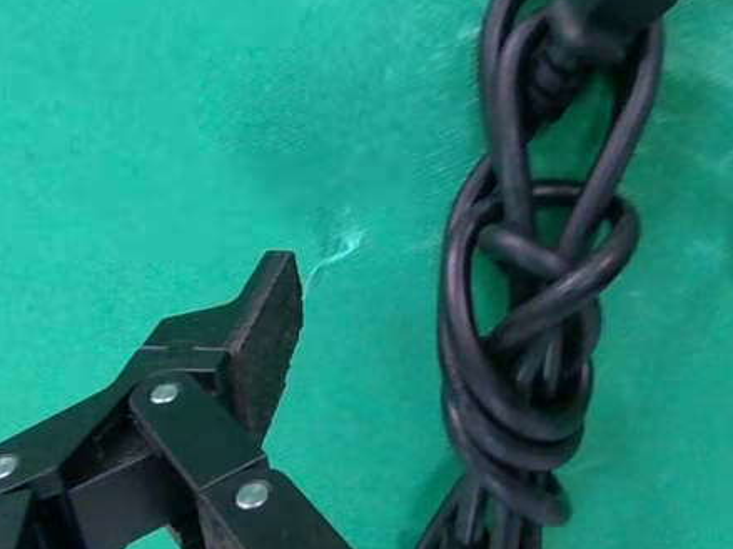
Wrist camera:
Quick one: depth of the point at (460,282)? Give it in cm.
Roughly 15.7 centimeters
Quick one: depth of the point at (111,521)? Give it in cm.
Roughly 10.9 centimeters
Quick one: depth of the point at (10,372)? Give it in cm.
Roughly 22.7 centimeters
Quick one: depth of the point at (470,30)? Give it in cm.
Roughly 16.4 centimeters
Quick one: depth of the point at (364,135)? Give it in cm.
Roughly 17.8 centimeters
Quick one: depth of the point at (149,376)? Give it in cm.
Roughly 12.1 centimeters
